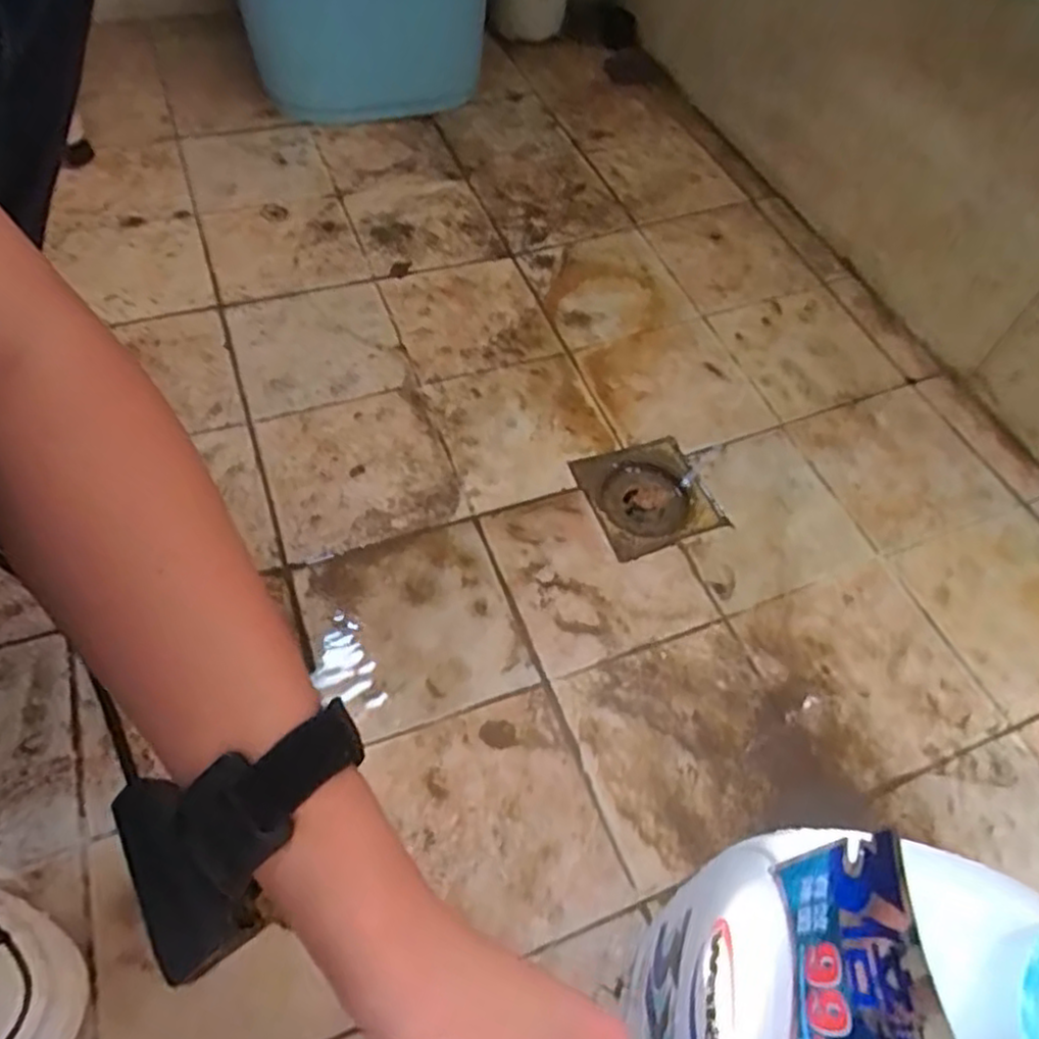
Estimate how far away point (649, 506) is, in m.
0.612
